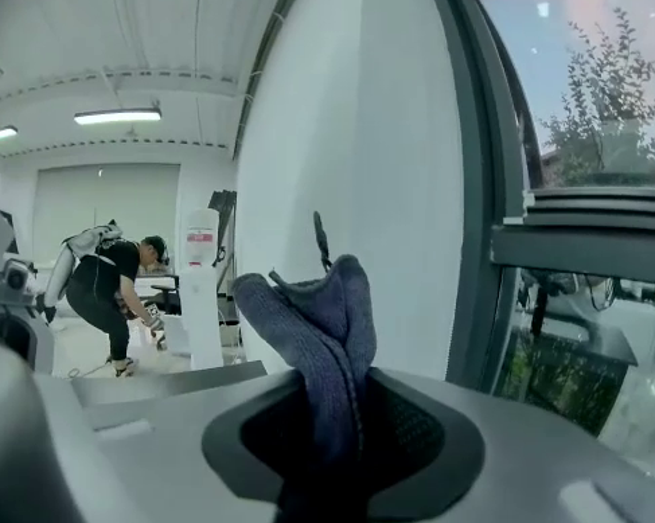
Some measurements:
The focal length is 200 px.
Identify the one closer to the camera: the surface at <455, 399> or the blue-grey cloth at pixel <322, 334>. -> The surface at <455, 399> is in front.
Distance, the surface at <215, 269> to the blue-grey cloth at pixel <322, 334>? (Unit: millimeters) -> Looks like 1615 mm.
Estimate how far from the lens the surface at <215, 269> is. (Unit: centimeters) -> 146.9 cm, roughly.
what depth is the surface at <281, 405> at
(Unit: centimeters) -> The camera is 7.1 cm from the surface at <281, 405>.
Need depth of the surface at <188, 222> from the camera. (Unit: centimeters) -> Depth: 142.8 cm.
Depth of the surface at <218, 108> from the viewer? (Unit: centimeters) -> Close to 226.4 cm.
